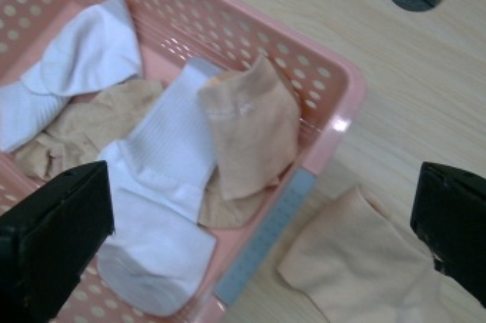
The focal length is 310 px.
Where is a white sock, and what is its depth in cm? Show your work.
Pixel: (155, 255)
Opposite edges: (100, 272), (164, 206)
Size in pixels = √((164 - 100)² + (272 - 206)²) = 92 px
Actual size ≈ 6.4 cm
Distance = focal length × actual size / size in pixels = 310 × 6.4 / 92 = 21.6 cm
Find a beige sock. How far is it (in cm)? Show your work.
Pixel: (96, 122)
Opposite edges: (28, 175), (146, 80)
Size in pixels = √((146 - 28)² + (175 - 80)²) = 151 px
Actual size ≈ 12.6 cm
Distance = focal length × actual size / size in pixels = 310 × 12.6 / 151 = 25.9 cm
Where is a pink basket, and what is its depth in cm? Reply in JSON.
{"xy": [193, 23], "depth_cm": 24.4}
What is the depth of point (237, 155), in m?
0.206
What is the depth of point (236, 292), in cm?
15.4
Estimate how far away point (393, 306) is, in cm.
21.5
